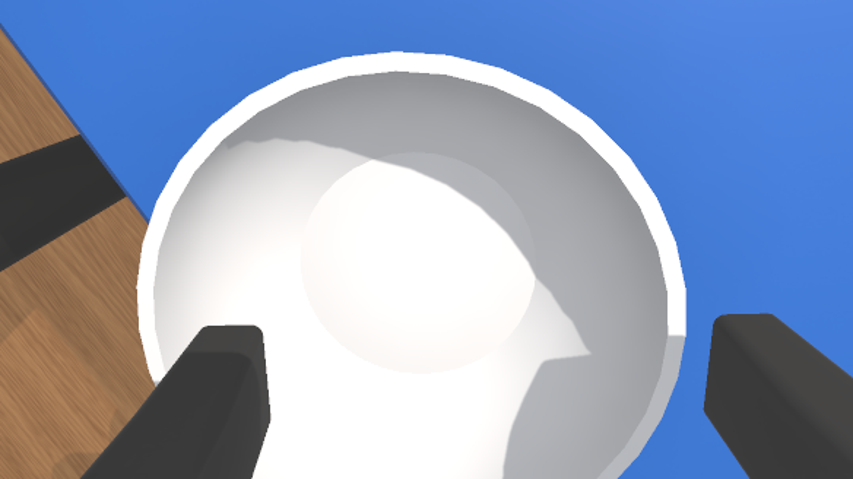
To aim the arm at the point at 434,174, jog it 0.7 centimetres to the left and 1.7 centimetres up.
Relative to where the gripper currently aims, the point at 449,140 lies 0.4 centimetres to the left and 2.5 centimetres up.
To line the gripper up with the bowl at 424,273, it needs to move 0.9 centimetres to the left.
